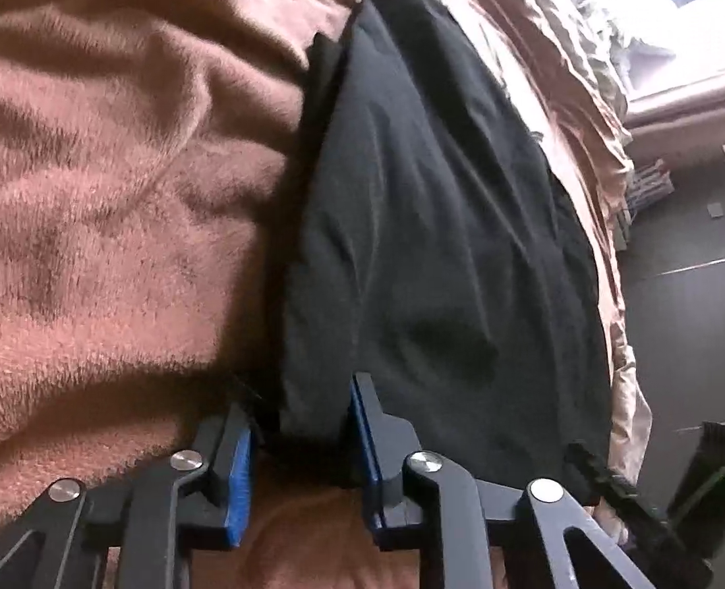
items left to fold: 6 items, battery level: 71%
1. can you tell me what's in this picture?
a gripper with dark jaws is reaching toward a piece of black fabric lying on a fuzzy brownish-pink blanket, with a grey floor off to the right.
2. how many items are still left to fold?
6 items
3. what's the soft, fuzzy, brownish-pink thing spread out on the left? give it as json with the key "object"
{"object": "blanket"}
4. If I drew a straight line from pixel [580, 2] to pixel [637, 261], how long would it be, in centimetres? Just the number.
121.2
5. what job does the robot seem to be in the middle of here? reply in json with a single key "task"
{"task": "handling or folding a piece of cloth"}
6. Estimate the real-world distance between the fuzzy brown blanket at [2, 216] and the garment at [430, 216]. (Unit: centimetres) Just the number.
16.6
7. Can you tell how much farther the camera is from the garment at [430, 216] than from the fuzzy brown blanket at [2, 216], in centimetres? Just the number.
10.5
